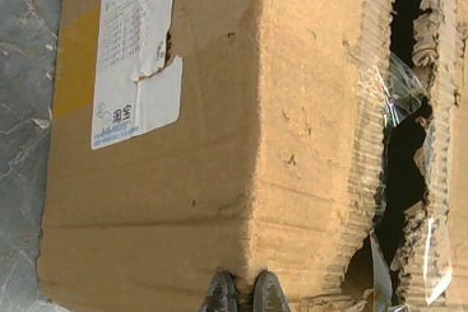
Q: How far forward is the box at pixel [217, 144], measured from the fingertips along where the gripper points, in centimeters? Reply in plain English.
A: That'd be 2.7 cm.
Q: L/R offset to the box from the tips, in centimeters? Reply in plain English.
A: For the box: 0.8 cm to the left.
